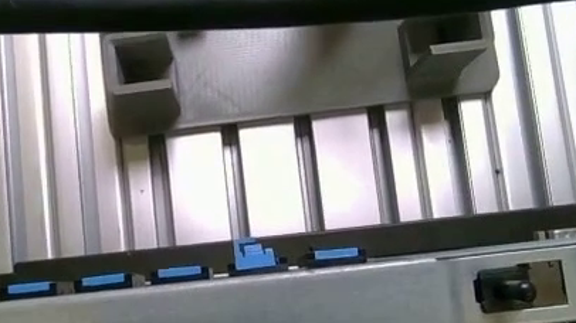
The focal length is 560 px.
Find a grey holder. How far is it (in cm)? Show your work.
Position in the image: (144, 105)
Edges: (106, 86), (174, 82)
Size in pixels = sqrt((174 - 106)^2 + (86 - 82)^2) = 68 px
True size ≈ 3.2 cm
Distance from the camera = focal length * true size / size in pixels = 560 * 3.2 / 68 = 26.4 cm
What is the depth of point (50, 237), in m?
0.30
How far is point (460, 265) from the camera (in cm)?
12.1
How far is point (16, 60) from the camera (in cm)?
30.7
